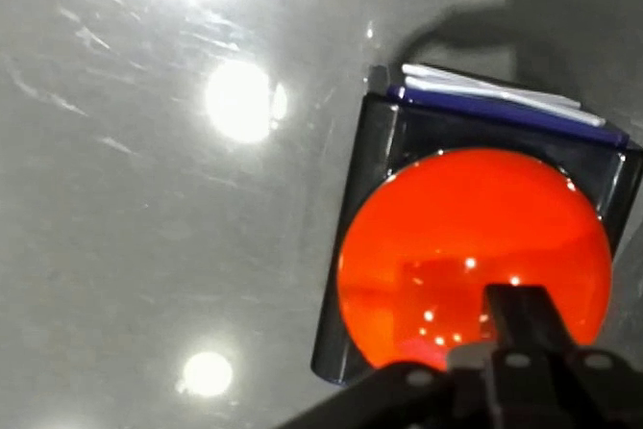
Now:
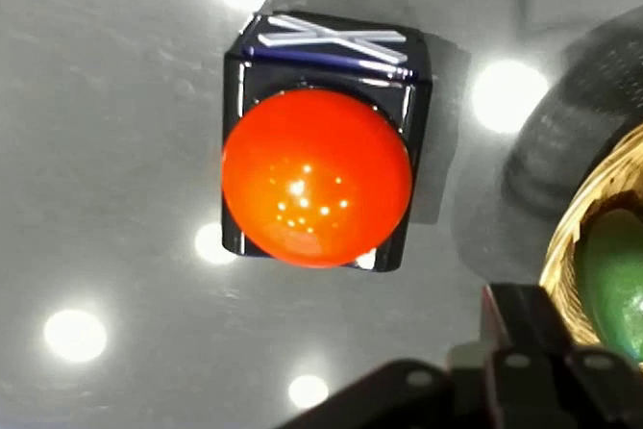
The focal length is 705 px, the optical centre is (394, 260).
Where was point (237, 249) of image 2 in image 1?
[335, 375]
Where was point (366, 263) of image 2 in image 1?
hidden
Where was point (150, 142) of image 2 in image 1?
[203, 238]
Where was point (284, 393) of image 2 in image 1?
out of view
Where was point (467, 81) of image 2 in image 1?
hidden
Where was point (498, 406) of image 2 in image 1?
on the gripper
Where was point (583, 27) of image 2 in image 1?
out of view
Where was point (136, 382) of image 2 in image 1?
out of view
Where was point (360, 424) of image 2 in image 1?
on the gripper
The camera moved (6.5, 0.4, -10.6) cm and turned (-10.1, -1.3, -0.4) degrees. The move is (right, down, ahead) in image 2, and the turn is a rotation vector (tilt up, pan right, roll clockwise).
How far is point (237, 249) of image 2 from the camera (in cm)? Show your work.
Same point in image 1: (335, 375)
Lens distortion: small
With the camera's turn undone = (335, 375) rotated by (10.1, 1.3, 0.4) degrees = (351, 249)
Shift in x = 351 - 237 = 114 px
Pixels from centre = 351 - 394 = -43 px
Depth = (focal length × move right - pixels from centre × move ahead) / shift = (705 × 6.5 - (-43) × (-10.6)) / 114 = (4582.5 - 455.8) / 114 = 4126.7 / 114 = 36.2 cm
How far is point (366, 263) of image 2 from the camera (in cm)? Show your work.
Same point in image 1: hidden, so can't triangulate
Estimated depth ≈ 37.4 cm
